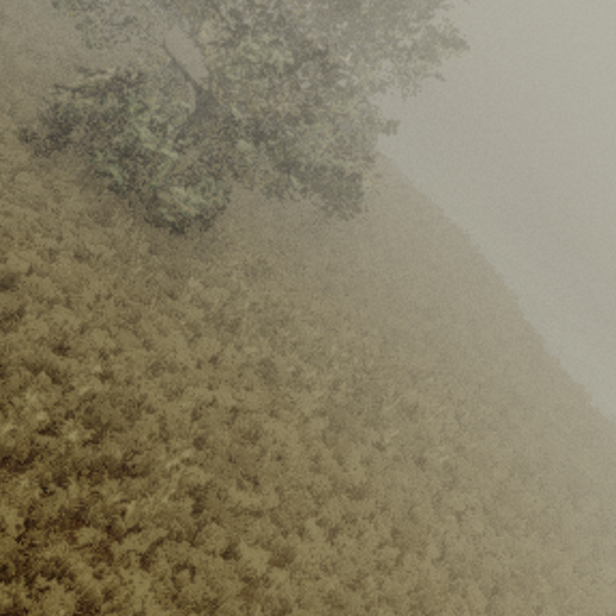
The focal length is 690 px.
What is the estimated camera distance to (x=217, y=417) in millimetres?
13978

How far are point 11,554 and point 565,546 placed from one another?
13.7 m

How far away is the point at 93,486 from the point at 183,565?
75.5 inches

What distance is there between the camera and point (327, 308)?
66.9 feet

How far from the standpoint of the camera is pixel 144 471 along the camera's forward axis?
12391 millimetres

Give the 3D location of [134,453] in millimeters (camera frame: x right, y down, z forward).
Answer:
(-2878, 2484, 12508)

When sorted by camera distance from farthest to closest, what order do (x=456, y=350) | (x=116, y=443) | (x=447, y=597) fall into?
(x=456, y=350)
(x=447, y=597)
(x=116, y=443)

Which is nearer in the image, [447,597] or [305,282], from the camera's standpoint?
[447,597]

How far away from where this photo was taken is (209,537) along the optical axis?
11935 mm

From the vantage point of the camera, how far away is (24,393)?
11.8 metres

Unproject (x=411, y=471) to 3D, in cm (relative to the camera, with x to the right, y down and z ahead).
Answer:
(249, 383, 1616)

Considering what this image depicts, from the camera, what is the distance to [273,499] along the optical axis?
13.1m

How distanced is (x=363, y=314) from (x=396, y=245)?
7.84 meters

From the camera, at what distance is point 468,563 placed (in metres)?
14.8

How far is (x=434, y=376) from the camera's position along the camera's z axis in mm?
21786

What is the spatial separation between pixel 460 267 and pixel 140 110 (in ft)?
64.2

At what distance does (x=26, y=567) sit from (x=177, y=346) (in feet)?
19.1

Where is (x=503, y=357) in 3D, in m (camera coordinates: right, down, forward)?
(7.37, 1.85, 25.01)

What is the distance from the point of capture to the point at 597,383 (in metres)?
32.2

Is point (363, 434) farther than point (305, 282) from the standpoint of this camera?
No

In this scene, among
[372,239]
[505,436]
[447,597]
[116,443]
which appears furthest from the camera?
[372,239]
